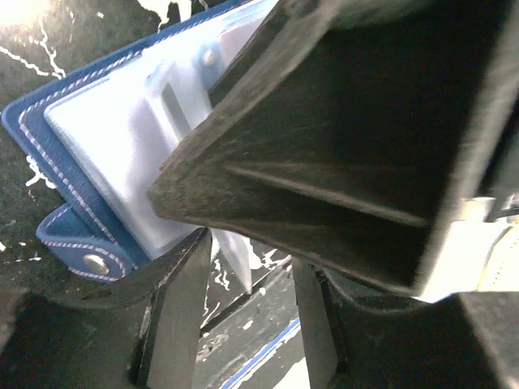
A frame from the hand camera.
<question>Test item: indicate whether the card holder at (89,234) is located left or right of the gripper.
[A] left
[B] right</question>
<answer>A</answer>
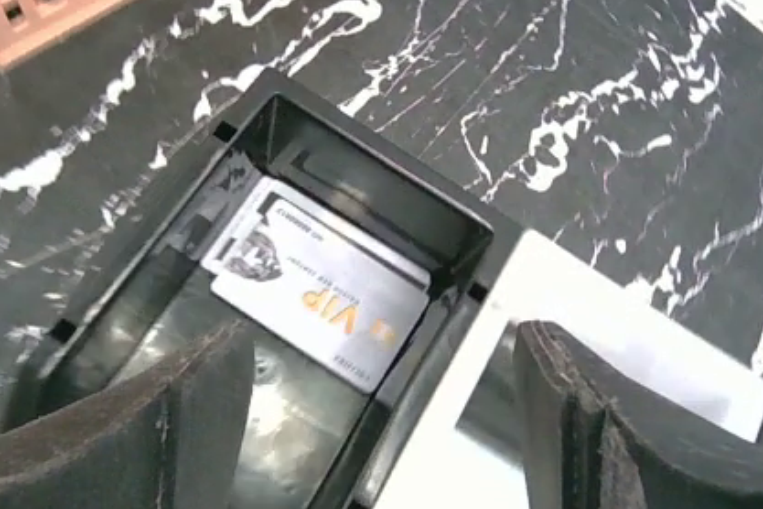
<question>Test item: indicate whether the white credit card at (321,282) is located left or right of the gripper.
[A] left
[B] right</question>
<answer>A</answer>
